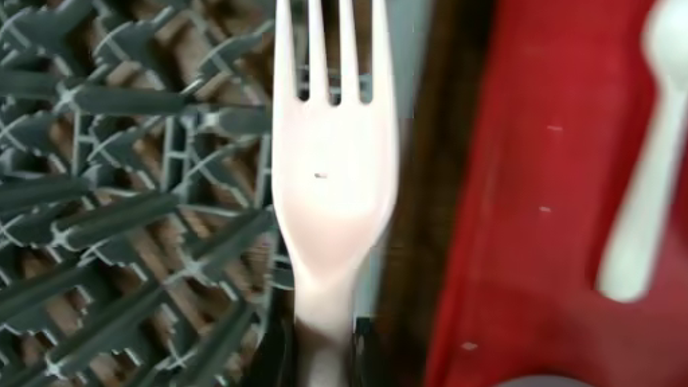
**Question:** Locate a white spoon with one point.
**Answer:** (669, 106)

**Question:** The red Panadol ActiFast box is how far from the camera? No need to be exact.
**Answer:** This image doesn't seem to have a red Panadol ActiFast box in it.

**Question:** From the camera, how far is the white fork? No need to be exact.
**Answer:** 10 centimetres.

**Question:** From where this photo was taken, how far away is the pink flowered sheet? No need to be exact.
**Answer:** I can't find the pink flowered sheet in this picture.

